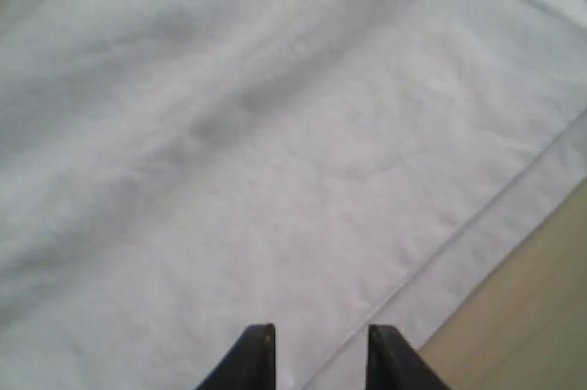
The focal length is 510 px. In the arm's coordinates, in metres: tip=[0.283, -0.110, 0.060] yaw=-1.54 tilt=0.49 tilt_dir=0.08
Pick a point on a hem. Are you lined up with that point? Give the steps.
Hem: at (487, 239)
Spot straight below the gripper: (329, 336)
Error right in the picture: about 0.062 m
Error up in the picture: about 0.037 m
Picture right, in the arm's axes = (cos(yaw), sin(yaw)) = (cos(-1.54), sin(-1.54)) = (0.031, -1.000)
Picture up, in the arm's axes = (-sin(yaw), cos(yaw)) = (1.000, 0.031)
Move = error right * picture right + error up * picture up = 0.062 * (0.031, -1.000) + 0.037 * (1.000, 0.031) = (0.039, -0.061) m
Target = tip + move = (0.283, -0.110) + (0.039, -0.061) = (0.322, -0.171) m
Length of the move = sqrt(0.039^2 + (-0.061)^2) = 0.072 m
Lined up (within 0.02 m)? 0.072 >= 0.02, so no
